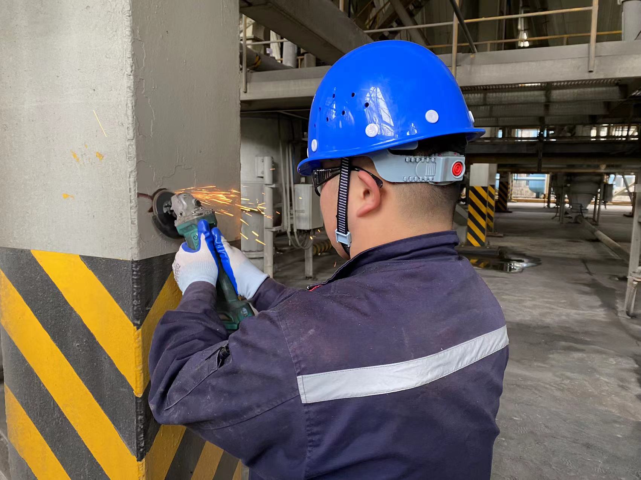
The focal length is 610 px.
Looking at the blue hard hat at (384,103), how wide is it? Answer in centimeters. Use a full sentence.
For the blue hard hat at (384,103), the width is 18.5 cm.

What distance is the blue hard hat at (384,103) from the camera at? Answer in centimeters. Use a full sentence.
From the lens, the blue hard hat at (384,103) is about 104.9 cm away.

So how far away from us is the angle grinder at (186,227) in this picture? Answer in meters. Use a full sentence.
The distance between the lens and the angle grinder at (186,227) is 1.182 m.

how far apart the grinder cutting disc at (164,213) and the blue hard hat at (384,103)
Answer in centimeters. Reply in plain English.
Straight-line distance, the grinder cutting disc at (164,213) to the blue hard hat at (384,103): 47.8 cm.

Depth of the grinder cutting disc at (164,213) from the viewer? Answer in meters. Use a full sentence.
The grinder cutting disc at (164,213) sits 1.191 m from the camera.

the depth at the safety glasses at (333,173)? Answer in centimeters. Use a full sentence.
Seen from the camera, the safety glasses at (333,173) lies at a depth of 112.6 cm.

